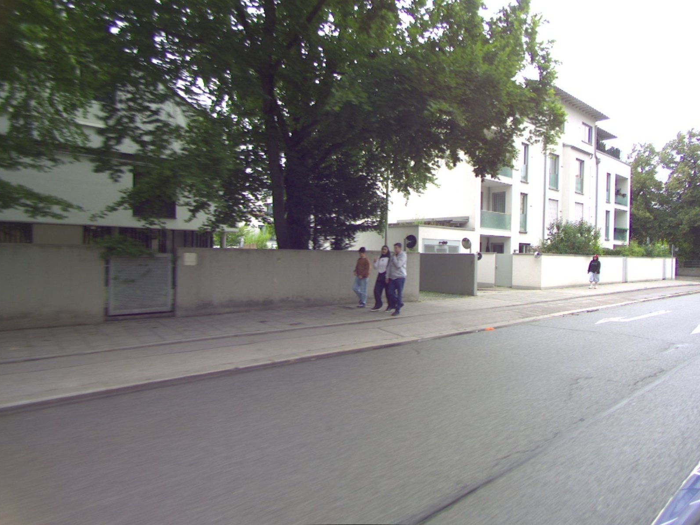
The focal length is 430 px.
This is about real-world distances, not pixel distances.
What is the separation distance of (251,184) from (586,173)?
86.5 ft

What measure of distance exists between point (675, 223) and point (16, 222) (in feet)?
169

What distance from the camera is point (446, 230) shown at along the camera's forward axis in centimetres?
2078

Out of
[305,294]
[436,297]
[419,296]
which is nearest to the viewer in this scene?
[305,294]

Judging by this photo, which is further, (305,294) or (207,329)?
(305,294)

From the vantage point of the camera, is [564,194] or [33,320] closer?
[33,320]

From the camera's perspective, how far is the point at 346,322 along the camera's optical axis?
953 centimetres

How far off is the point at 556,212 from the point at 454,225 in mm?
10824

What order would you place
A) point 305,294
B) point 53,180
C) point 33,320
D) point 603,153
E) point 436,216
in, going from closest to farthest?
1. point 33,320
2. point 305,294
3. point 53,180
4. point 436,216
5. point 603,153

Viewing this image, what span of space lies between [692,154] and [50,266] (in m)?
51.9

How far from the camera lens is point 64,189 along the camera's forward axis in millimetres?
17167

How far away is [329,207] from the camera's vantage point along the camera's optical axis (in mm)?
11510

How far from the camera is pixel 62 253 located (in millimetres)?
8101

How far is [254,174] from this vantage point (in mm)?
13513

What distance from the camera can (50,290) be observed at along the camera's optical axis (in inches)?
315

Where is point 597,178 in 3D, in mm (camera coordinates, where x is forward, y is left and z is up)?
(31929, -18474, 6003)

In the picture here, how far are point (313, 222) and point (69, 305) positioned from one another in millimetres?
6113

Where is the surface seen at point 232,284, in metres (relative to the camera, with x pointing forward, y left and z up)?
(10.18, 2.74, -0.48)

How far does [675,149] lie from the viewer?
43.6 metres

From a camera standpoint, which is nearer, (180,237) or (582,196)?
(180,237)

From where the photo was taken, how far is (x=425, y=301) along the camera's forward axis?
13.9 metres

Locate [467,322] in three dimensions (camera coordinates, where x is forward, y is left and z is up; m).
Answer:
(10.41, -2.83, -1.40)

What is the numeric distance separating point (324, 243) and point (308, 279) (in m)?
1.14
